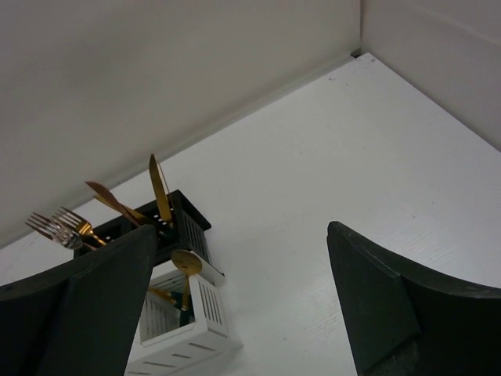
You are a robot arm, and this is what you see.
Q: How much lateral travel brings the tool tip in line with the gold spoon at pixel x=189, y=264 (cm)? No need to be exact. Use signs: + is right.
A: -7
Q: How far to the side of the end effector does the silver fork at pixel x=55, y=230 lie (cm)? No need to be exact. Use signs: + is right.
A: -29
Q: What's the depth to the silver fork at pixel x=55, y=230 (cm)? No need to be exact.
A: 46
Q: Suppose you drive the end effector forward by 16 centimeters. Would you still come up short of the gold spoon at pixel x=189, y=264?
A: No
